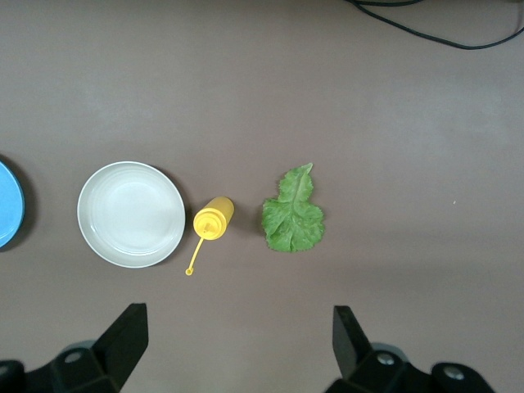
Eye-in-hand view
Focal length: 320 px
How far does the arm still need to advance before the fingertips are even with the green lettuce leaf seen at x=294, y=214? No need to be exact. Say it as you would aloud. Forty-one centimetres
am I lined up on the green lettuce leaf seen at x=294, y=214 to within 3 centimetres No
